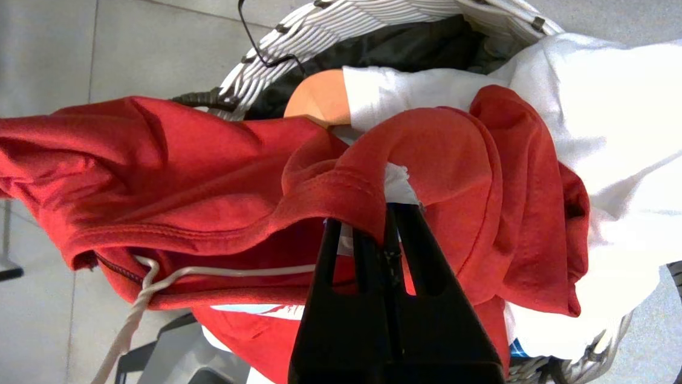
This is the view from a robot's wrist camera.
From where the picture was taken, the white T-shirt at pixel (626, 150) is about 21.7 cm away.
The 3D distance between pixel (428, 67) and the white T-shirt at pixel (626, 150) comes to 14.7 cm.
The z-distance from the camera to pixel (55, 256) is 101.9 cm.
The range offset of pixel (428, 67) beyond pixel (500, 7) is 6.6 cm.
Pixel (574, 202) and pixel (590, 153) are 3.5 cm apart.
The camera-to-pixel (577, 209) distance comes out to 20.5 cm.
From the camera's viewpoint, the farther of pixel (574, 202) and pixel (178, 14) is pixel (178, 14).
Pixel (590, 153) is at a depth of 21.9 cm.
